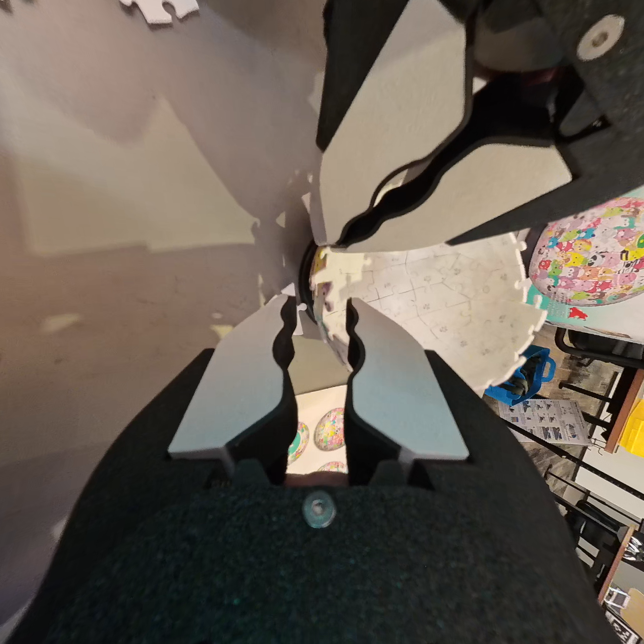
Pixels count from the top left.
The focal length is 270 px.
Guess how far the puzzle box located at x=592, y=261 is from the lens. 29.6 cm.
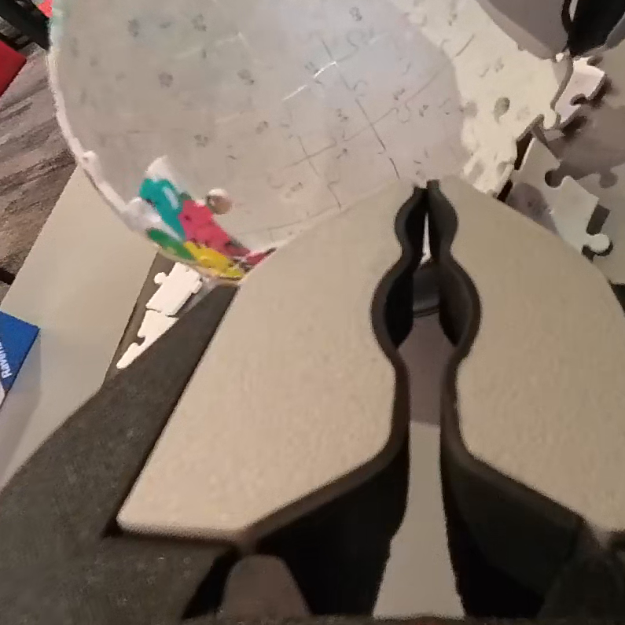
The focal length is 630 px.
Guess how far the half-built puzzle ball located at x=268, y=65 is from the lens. 21.1 cm.
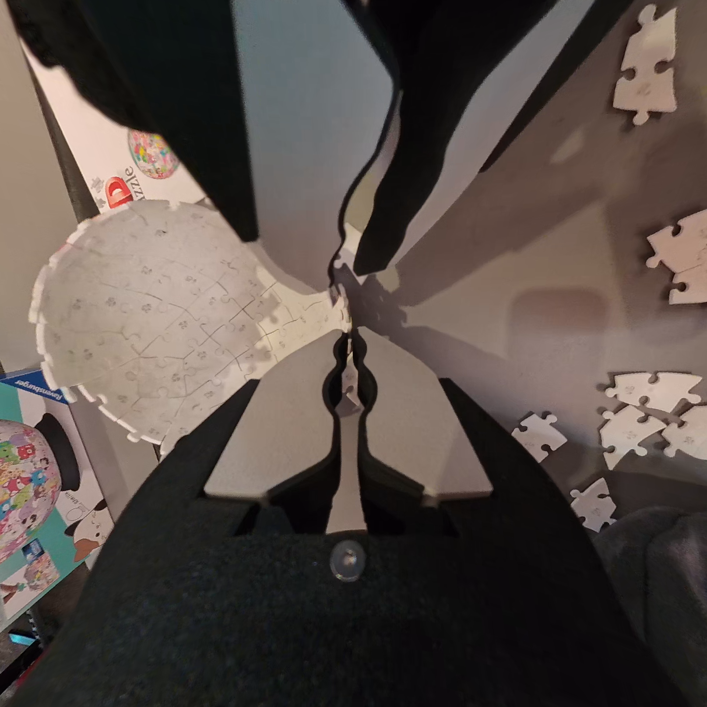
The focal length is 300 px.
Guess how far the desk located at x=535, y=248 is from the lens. 17.1 cm.
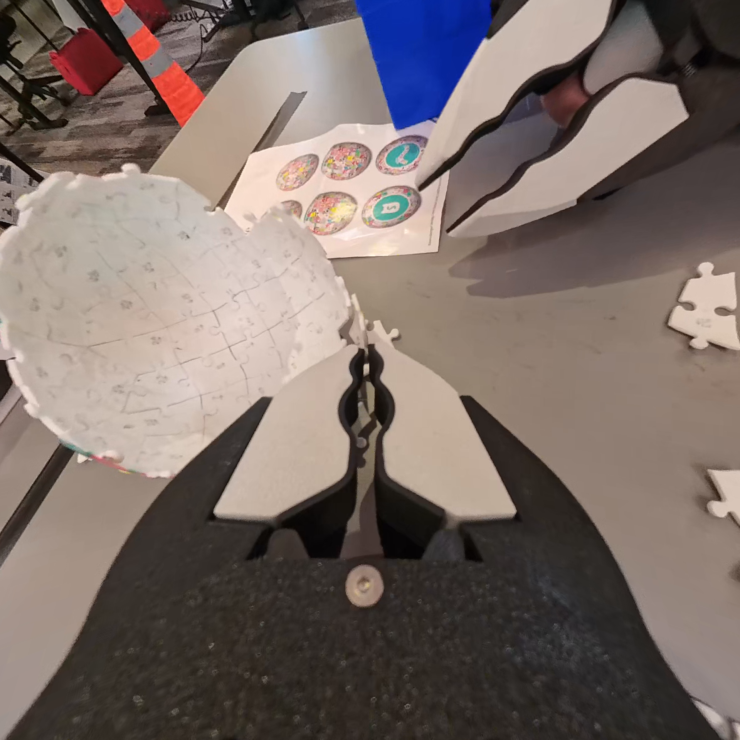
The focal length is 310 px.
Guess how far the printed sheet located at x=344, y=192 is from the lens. 25.7 cm.
